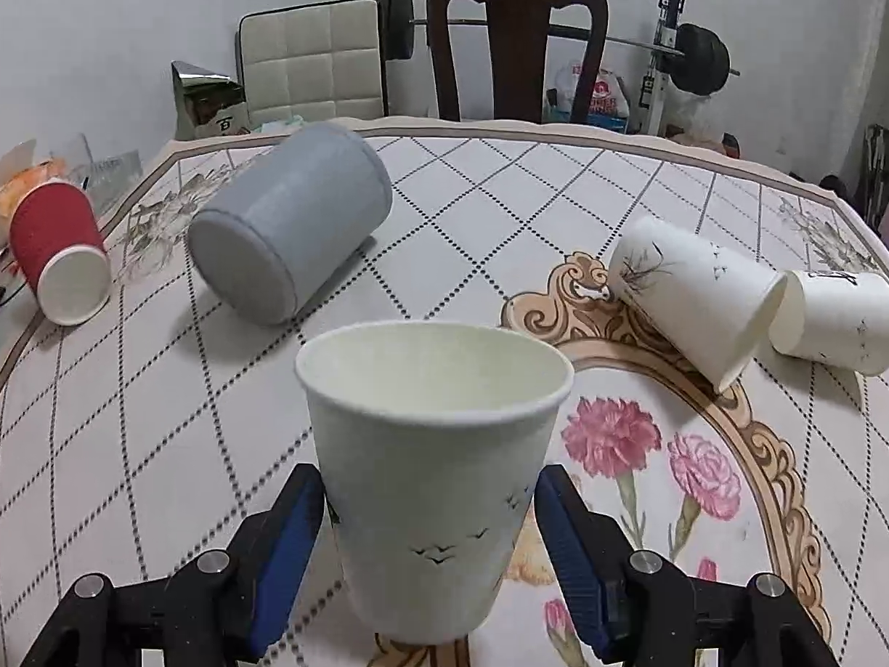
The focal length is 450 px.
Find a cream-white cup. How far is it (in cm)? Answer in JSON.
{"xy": [433, 421], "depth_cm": 8.2}
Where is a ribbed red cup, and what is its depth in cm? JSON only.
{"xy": [54, 237], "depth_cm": 22.2}
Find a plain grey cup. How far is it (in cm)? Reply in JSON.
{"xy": [284, 224], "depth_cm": 20.2}
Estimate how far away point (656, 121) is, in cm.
165.1
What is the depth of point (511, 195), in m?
0.330
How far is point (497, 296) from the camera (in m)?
0.257
